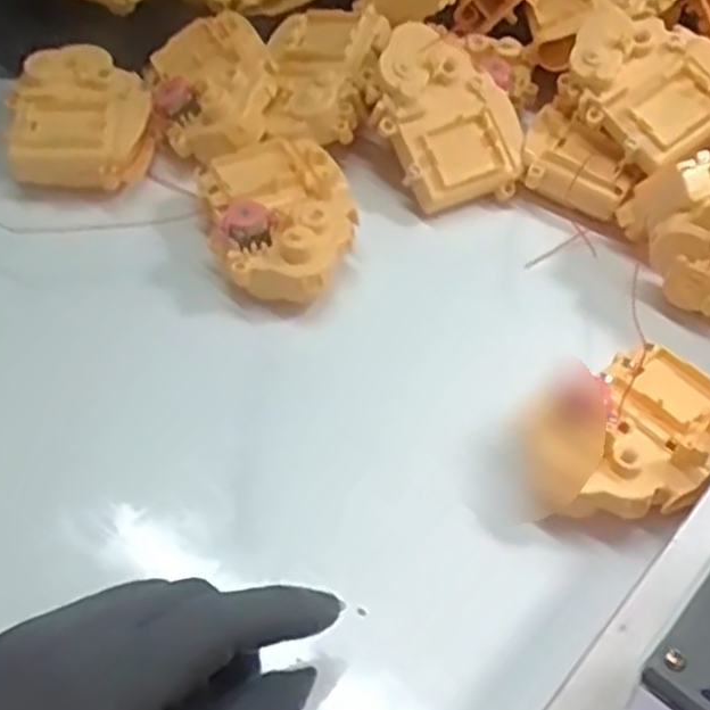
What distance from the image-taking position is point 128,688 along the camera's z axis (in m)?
0.27

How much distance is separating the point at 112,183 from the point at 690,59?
1.014 ft

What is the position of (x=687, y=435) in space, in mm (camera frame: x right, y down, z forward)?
(141, 34, 354)

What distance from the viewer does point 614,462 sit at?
34.4 cm

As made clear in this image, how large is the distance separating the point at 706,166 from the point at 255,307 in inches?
9.04

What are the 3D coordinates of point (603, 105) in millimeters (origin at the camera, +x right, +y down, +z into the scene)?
(134, -134, 464)

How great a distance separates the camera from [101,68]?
49.6cm

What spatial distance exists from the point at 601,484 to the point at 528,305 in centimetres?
12.9

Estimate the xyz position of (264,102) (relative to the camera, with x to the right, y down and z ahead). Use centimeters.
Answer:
(-4.7, -13.4, 48.0)

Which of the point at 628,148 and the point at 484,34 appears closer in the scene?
the point at 628,148

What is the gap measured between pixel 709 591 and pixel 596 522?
88mm

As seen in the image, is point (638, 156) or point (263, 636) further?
point (638, 156)

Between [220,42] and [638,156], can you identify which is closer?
[638,156]

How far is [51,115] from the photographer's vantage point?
47.5 cm

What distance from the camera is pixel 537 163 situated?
1.553ft

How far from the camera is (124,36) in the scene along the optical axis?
1.890 ft

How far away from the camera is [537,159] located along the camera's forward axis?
475 millimetres

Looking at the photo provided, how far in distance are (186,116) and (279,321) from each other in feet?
0.43

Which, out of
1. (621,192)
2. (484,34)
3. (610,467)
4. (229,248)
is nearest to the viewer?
(610,467)

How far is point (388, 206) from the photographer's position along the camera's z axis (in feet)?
1.65

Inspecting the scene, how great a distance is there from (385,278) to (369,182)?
0.08 m

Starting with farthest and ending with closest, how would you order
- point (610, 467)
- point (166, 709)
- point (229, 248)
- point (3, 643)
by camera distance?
point (229, 248) → point (610, 467) → point (3, 643) → point (166, 709)

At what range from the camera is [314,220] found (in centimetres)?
42.6
